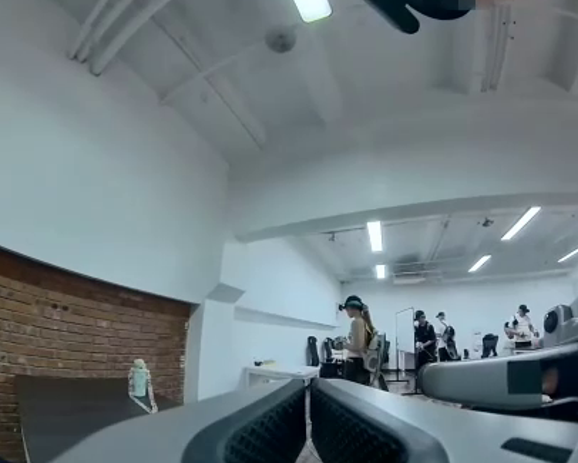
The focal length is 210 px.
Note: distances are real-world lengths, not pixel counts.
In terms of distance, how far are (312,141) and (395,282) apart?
5199 millimetres

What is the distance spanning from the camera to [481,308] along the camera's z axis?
4704 mm

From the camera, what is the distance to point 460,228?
13.243 feet

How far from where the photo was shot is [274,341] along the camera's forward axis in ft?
11.040

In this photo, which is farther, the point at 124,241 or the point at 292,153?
the point at 292,153

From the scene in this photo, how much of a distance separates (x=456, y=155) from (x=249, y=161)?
7.602ft

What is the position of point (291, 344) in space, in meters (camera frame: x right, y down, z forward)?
(0.020, 2.213, 3.893)

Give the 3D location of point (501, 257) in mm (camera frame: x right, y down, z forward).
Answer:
(6258, 483, 4719)

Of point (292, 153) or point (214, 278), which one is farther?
point (292, 153)

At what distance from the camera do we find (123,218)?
151.9 centimetres

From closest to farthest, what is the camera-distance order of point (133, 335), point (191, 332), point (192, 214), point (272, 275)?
point (133, 335), point (191, 332), point (192, 214), point (272, 275)

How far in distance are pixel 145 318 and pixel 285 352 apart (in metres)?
2.774

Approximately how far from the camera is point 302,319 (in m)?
4.199

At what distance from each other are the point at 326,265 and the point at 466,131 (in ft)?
16.438

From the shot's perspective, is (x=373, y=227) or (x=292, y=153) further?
(x=373, y=227)

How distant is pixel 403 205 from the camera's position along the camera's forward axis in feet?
5.516

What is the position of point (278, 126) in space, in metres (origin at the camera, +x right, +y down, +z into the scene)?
(-0.142, -1.330, 2.675)

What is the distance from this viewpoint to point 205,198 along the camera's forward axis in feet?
7.928

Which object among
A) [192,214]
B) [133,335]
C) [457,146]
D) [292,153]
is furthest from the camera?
[292,153]

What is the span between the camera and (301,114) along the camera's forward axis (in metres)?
2.502

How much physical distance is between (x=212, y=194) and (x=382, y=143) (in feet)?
6.322

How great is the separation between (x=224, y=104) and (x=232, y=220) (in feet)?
4.131

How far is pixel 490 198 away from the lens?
1388 mm
